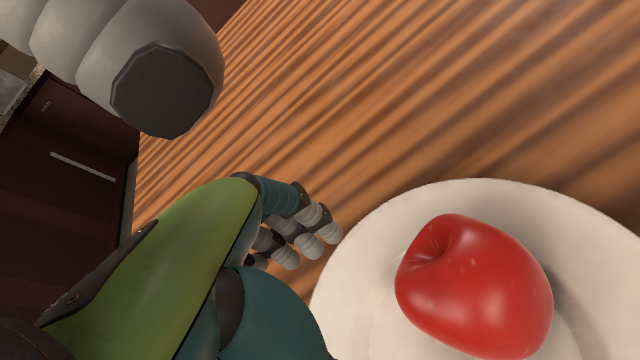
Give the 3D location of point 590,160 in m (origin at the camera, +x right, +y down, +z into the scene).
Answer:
(0.207, -0.015, 0.258)

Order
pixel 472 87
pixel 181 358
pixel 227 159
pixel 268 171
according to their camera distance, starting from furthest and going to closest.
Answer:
pixel 227 159, pixel 268 171, pixel 472 87, pixel 181 358

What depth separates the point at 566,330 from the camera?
220 mm

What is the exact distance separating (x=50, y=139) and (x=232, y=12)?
1.768m

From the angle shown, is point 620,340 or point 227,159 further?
point 227,159

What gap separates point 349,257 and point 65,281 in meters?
2.415

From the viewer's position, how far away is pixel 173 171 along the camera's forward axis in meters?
0.717

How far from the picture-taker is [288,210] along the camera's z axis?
172 millimetres

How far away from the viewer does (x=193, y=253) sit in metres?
0.091

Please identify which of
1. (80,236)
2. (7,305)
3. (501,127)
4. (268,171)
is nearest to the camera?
(501,127)

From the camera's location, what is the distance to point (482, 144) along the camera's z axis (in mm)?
317

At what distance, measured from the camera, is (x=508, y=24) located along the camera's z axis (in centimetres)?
35.8

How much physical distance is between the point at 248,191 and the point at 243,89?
59.9 centimetres

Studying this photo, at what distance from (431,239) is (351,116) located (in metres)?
0.243

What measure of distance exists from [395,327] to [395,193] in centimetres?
13.0

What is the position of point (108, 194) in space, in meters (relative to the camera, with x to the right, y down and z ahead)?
(-1.744, 0.120, 2.774)

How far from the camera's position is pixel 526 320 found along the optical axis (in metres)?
0.192

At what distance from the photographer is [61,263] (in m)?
2.116

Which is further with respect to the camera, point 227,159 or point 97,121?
point 97,121

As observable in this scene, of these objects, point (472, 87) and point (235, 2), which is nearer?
point (472, 87)

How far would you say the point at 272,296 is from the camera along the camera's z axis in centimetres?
9.7

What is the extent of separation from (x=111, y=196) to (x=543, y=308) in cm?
318.4

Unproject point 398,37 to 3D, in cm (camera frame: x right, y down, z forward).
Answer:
(10.7, -19.4, 45.9)
